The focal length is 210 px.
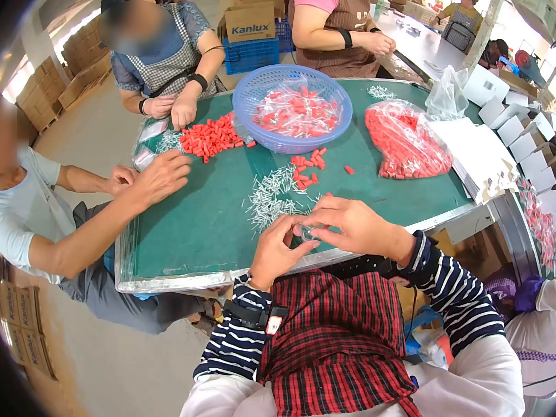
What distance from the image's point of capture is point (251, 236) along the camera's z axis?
41.9cm

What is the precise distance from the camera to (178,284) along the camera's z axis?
38.0cm

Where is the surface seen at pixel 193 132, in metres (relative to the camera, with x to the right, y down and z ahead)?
(-0.232, -0.203, 0.522)

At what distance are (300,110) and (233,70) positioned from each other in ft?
6.283

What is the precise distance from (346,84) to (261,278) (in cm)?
70.8

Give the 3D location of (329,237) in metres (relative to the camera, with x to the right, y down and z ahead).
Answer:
(0.073, 0.042, 0.297)

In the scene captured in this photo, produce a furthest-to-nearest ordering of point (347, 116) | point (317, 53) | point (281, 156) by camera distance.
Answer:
point (317, 53) → point (281, 156) → point (347, 116)

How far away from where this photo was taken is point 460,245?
3.399 feet

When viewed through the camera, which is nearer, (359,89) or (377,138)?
(377,138)

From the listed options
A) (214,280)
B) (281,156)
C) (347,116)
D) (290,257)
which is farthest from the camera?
(281,156)

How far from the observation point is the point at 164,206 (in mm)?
456

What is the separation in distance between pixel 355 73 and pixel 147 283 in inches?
38.91

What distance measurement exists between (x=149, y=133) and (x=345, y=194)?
0.601 metres

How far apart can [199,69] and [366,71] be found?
651 mm

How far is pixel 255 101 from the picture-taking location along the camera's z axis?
519mm

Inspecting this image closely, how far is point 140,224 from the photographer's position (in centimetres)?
44.0

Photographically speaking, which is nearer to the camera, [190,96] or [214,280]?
[214,280]

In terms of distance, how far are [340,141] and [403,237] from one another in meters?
0.342

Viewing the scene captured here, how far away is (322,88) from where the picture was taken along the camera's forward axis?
503 mm

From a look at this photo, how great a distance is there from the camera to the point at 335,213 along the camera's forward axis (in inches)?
10.63

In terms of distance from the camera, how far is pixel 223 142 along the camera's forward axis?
511 millimetres

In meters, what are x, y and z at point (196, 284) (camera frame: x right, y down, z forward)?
(-0.162, 0.149, 0.380)

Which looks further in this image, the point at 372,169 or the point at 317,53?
the point at 317,53
